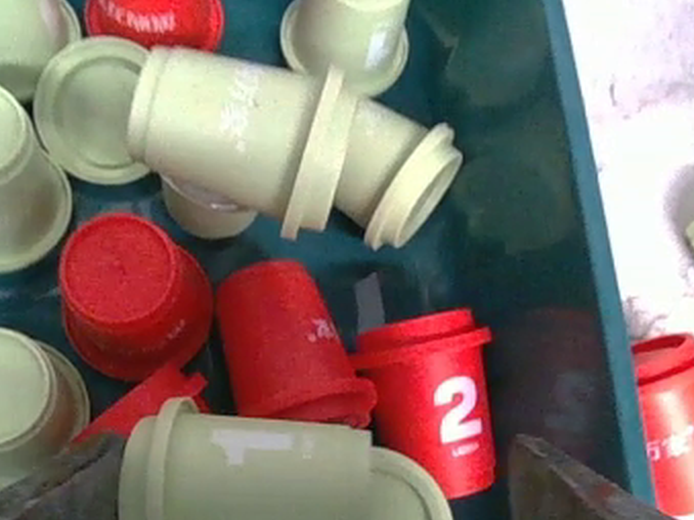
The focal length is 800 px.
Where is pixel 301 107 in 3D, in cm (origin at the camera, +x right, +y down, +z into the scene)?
(-0.9, -2.9, 16.0)

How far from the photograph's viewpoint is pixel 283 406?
17.1 cm

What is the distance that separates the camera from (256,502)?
0.130 metres

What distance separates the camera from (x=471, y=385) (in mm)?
189

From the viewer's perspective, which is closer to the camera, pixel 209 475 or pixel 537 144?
pixel 209 475

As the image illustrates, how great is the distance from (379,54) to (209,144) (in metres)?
0.080

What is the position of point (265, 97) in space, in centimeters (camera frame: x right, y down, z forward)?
(-1.6, -3.1, 16.0)

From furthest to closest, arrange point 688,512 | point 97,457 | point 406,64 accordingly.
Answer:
point 406,64 > point 688,512 > point 97,457

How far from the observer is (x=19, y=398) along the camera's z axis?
0.153 meters

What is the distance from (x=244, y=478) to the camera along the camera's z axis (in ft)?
0.429

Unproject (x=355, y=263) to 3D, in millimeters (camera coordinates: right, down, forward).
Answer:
(2, 1, 223)

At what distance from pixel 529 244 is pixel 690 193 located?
0.101 meters

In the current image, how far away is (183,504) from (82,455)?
18mm

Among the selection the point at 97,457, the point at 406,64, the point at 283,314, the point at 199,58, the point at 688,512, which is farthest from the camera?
the point at 406,64

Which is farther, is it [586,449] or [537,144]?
[537,144]

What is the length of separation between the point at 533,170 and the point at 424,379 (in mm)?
55

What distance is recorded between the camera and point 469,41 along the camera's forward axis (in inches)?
8.62

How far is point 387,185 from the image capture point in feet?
0.665

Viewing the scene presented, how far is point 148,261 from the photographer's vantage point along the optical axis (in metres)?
0.166

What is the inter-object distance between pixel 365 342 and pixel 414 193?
39mm

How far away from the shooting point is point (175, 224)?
216mm

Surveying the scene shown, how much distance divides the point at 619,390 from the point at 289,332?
0.236 ft

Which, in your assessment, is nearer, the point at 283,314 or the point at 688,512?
the point at 283,314
